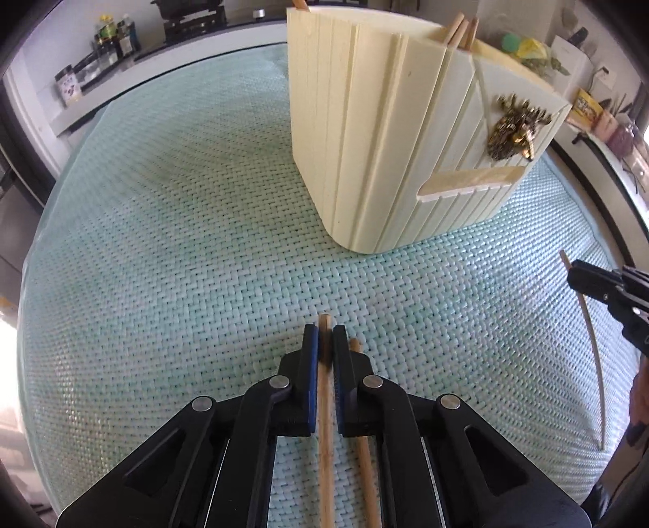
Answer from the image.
So is the wooden chopstick at <325, 426> further from the camera than 26 centimetres, would you say?
Options: No | Yes
No
What is the distance between the camera and the cream ribbed utensil holder at <365, 142>?
Options: 1.9 centimetres | 4.1 centimetres | 18.7 centimetres | 8.8 centimetres
8.8 centimetres
Work out how far the pale green woven mat at <182, 243> is from the camera's viewpoint.
Options: 3.7 centimetres | 9.5 centimetres | 5.9 centimetres | 15.3 centimetres
15.3 centimetres
Next: pixel <234, 410> or pixel <236, 329>, which is closer to the camera?
Options: pixel <236, 329> | pixel <234, 410>
pixel <234, 410>
Pixel <373, 366> vs the gold ornament at <511, 126>, which is nearer the lens?
Options: the gold ornament at <511, 126> | pixel <373, 366>
the gold ornament at <511, 126>
From the camera's point of view, is pixel <327, 284> more than 8 centimetres away?
Options: Yes | No
Yes
distance from camera to pixel <478, 347>?
Options: 12.6 centimetres | 4.1 centimetres | 2.4 centimetres | 7.2 centimetres
12.6 centimetres
